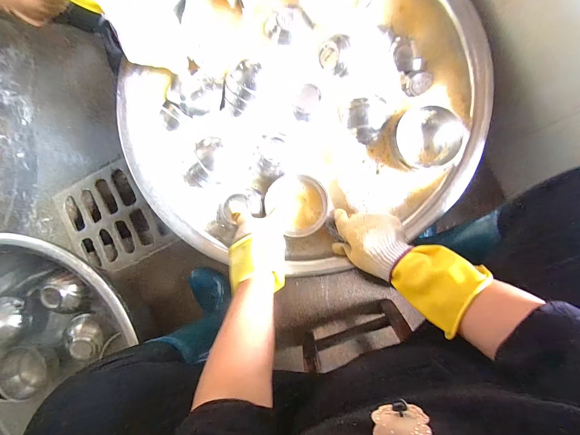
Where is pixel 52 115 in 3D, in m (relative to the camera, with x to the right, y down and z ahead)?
(-0.700, -0.302, 0.766)

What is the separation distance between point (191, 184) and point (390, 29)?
0.54m

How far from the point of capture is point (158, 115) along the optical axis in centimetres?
56.8

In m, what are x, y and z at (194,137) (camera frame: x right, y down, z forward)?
(-0.210, -0.177, 0.572)

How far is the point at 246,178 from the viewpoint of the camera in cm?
57.2

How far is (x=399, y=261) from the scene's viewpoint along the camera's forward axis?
1.273 feet

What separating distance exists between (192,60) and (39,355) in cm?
82.4

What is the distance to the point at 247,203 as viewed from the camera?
54.3 centimetres

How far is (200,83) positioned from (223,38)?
123 millimetres

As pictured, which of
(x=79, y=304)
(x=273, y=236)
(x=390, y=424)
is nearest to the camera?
(x=390, y=424)

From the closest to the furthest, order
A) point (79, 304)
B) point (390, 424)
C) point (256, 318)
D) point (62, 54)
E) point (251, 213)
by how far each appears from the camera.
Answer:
1. point (390, 424)
2. point (256, 318)
3. point (251, 213)
4. point (79, 304)
5. point (62, 54)

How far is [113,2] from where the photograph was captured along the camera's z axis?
43.5 cm

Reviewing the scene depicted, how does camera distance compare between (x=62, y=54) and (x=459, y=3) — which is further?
(x=62, y=54)

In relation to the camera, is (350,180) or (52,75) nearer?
(350,180)

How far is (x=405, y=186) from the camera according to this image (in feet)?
1.75

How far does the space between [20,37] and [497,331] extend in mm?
1310

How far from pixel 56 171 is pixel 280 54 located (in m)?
0.75

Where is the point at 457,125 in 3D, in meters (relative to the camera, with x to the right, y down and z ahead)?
(0.317, -0.175, 0.492)

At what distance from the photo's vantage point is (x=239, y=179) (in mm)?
573

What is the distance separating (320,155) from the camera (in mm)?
560

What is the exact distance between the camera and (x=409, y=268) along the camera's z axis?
37.1 centimetres

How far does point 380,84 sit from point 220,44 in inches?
14.08

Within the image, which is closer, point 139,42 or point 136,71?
point 139,42
